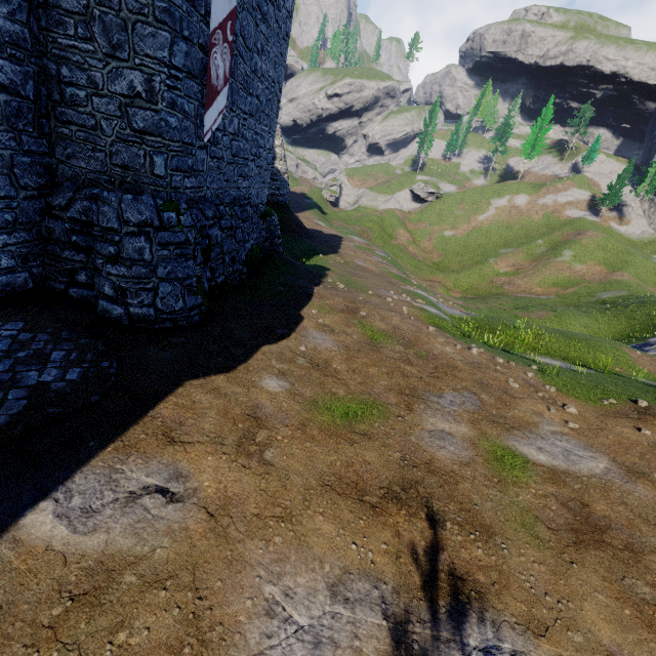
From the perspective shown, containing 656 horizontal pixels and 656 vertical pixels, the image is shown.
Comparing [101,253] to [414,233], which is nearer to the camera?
[101,253]

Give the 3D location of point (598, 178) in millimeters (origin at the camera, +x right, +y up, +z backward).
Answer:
(58207, 32141, -70688)

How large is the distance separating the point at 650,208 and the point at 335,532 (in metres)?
89.7

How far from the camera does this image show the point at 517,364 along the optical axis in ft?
36.6

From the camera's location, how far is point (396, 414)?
704 centimetres

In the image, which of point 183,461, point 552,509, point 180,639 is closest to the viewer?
point 180,639

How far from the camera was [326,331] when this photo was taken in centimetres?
987

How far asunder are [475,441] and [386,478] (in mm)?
2493

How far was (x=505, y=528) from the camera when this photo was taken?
5066 millimetres

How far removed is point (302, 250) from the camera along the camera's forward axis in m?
27.0

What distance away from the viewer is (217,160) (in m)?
10.2

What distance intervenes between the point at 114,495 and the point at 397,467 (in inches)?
165

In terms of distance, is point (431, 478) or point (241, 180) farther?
point (241, 180)

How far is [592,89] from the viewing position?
76125 mm

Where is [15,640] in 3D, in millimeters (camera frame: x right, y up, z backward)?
(-2637, -2637, -2771)

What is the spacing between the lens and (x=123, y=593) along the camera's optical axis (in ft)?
10.5

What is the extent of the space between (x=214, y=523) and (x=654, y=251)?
265ft

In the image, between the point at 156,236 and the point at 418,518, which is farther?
the point at 156,236

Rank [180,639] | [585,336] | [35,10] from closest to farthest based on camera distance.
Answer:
[180,639]
[35,10]
[585,336]

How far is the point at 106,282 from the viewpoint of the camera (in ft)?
24.7

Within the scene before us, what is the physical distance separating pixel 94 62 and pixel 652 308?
159 ft

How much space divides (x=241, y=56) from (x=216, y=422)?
1090 cm

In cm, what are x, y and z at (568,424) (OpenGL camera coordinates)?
(593, -239, -809)
